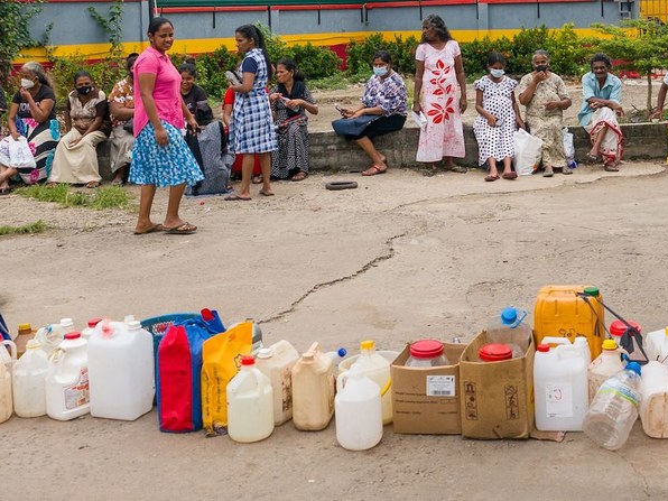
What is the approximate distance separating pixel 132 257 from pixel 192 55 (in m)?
11.4

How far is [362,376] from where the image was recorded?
4.33 m

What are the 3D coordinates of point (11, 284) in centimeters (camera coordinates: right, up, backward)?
(-224, -23, -712)

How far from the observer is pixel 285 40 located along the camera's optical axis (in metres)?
20.0

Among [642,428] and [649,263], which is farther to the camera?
[649,263]

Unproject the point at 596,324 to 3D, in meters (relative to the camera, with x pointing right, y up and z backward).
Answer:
(1.18, -0.33, -4.60)

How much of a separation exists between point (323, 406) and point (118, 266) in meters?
3.47

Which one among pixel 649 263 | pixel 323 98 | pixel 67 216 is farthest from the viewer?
pixel 323 98

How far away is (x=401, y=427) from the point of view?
4397 millimetres

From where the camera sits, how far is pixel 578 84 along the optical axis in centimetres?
1701

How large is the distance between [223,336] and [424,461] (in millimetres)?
1052

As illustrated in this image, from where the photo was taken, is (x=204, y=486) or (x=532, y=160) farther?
(x=532, y=160)

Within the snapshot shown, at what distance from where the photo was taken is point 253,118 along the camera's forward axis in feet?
32.1

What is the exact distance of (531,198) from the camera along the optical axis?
371 inches

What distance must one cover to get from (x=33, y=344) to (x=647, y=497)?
9.17 ft

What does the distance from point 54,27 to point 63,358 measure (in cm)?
1352

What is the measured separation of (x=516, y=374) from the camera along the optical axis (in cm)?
419

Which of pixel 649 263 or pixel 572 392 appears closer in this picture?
pixel 572 392

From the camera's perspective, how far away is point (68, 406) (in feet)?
15.5

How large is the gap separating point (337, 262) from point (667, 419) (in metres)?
3.47

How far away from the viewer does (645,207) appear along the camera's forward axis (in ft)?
28.7

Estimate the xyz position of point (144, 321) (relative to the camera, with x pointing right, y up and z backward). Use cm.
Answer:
(-93, -34, -499)

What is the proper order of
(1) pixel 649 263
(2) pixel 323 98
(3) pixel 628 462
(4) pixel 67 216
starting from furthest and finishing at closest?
(2) pixel 323 98, (4) pixel 67 216, (1) pixel 649 263, (3) pixel 628 462
